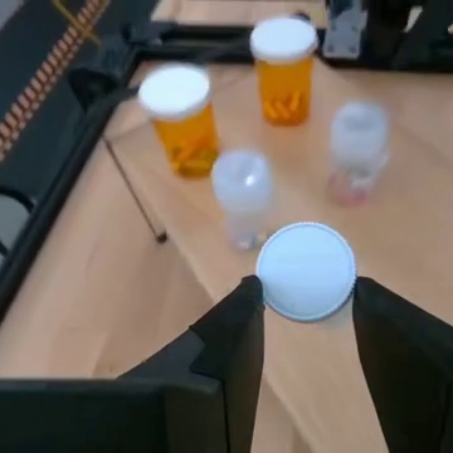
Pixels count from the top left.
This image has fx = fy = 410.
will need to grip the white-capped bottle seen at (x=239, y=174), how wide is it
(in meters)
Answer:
To grasp the white-capped bottle seen at (x=239, y=174), the gripper must open about 0.028 m.
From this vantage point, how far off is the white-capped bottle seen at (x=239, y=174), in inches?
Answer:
The z-distance from the camera to the white-capped bottle seen at (x=239, y=174) is 8.5 in.
